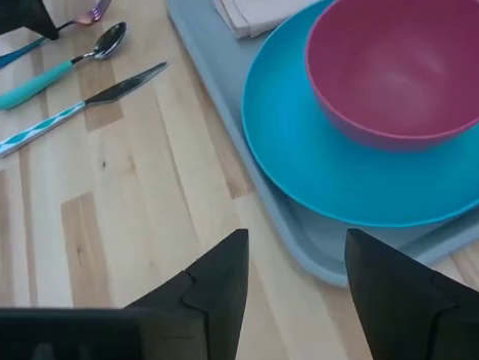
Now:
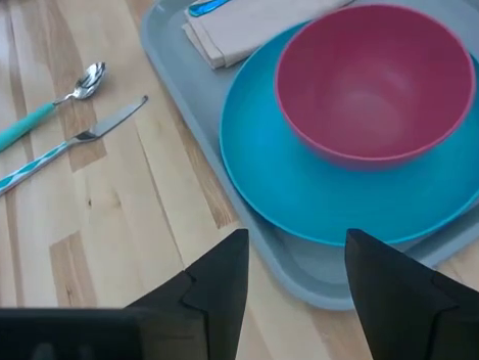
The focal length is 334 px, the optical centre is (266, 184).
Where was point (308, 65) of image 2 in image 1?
[339, 39]
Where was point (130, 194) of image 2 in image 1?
[145, 159]
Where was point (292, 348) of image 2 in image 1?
[299, 322]
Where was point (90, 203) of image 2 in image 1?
[104, 164]
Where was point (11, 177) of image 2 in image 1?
[26, 133]
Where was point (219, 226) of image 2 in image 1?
[233, 197]
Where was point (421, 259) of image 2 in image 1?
[434, 247]
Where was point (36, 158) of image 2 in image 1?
[51, 115]
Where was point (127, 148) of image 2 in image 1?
[144, 112]
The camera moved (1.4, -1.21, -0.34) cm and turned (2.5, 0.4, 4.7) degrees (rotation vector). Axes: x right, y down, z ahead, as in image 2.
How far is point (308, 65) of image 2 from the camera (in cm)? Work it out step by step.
In image 1: (339, 39)
Lens distortion: small
Without the rotation = (339, 39) rotated by (-2.5, -0.4, -4.7) degrees = (324, 51)
Shift in x = 324 - 308 = 16 px
Pixels from centre = 324 - 266 = 58 px
Depth = (focal length × move right - pixels from centre × move ahead) / shift = (334 × 1.4 - 58 × (-0.34)) / 16 = (467.6 - (-19.72)) / 16 = 487.32 / 16 = 30.5 cm
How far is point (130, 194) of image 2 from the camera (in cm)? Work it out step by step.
In image 1: (145, 159)
Lens distortion: small
Without the rotation = (145, 159) rotated by (-2.5, -0.4, -4.7) degrees = (142, 184)
Shift in x = 142 - 130 = 12 px
Pixels from centre = 142 - 266 = -124 px
Depth = (focal length × move right - pixels from centre × move ahead) / shift = (334 × 1.4 - (-124) × (-0.34)) / 12 = (467.6 - 42.16) / 12 = 425.44 / 12 = 35.5 cm
